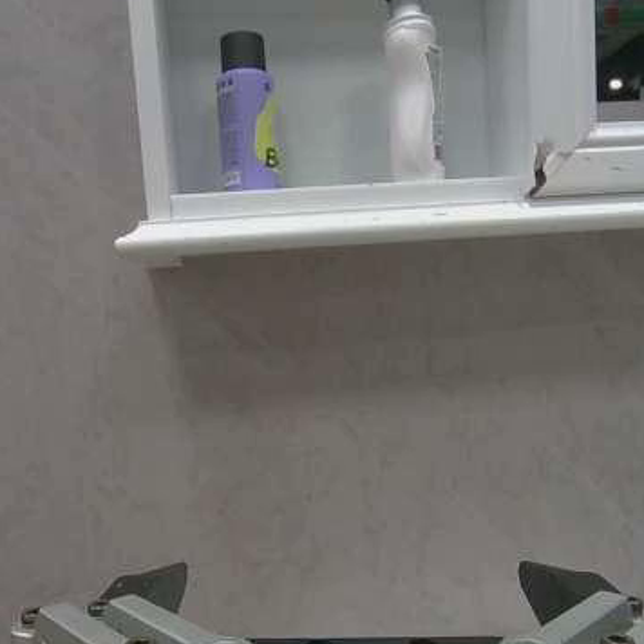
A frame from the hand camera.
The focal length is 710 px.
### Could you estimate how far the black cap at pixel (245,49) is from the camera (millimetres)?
517 mm

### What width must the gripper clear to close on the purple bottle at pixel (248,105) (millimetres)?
42 mm

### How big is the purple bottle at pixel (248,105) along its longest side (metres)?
0.115 m

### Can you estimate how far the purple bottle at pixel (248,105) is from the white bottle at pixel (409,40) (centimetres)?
12.5 cm

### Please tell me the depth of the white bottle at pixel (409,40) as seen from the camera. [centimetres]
50.5 cm

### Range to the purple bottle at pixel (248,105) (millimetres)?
516 mm

